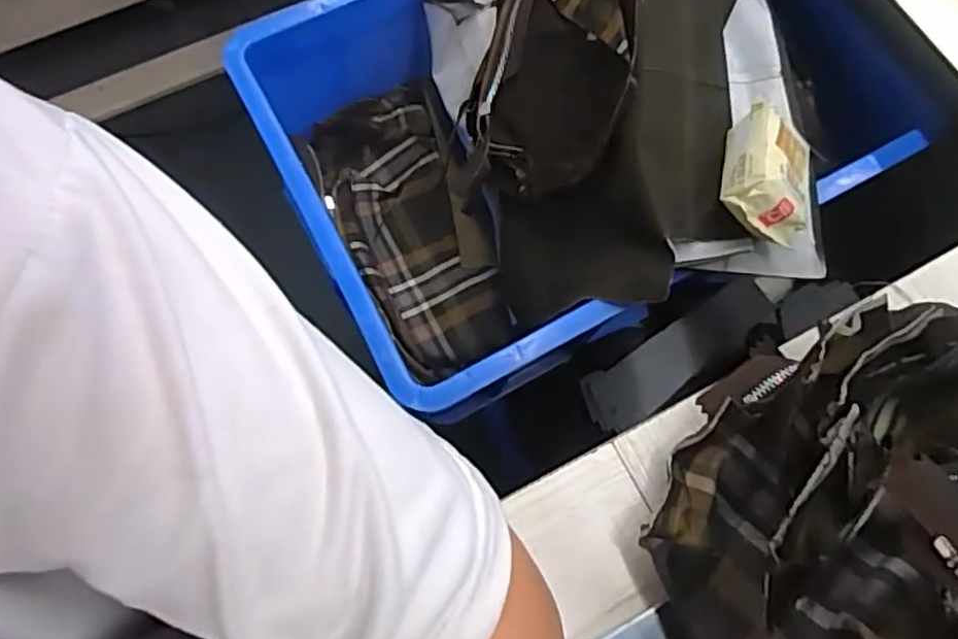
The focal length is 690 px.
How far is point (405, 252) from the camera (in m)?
0.653
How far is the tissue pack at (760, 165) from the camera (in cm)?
51.9
